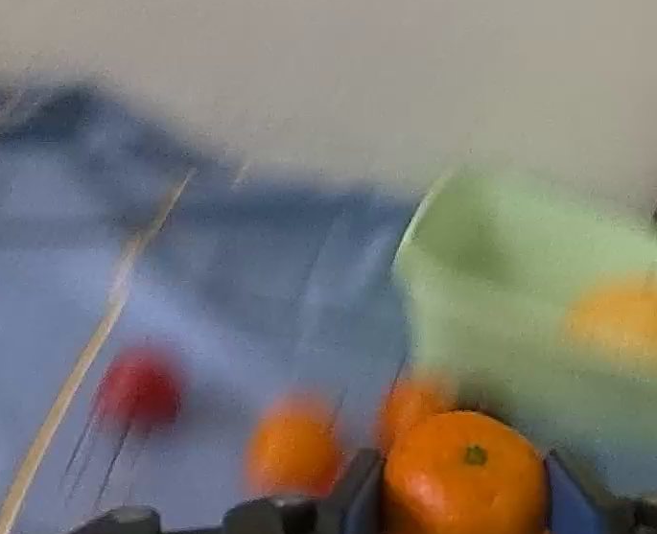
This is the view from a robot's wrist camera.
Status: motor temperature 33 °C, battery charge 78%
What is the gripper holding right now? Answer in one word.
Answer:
Mandarin
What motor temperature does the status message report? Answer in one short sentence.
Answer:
The motor temperature is 33 °C.
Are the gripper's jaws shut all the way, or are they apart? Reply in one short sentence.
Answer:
The jaws are apart, with something between them.
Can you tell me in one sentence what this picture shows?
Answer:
A gripper has a mandarin between its jaws above a blue cloth, with more orange fruit, a blurry red object and a light green container nearby.
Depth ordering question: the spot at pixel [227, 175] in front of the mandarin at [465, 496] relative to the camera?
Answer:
no
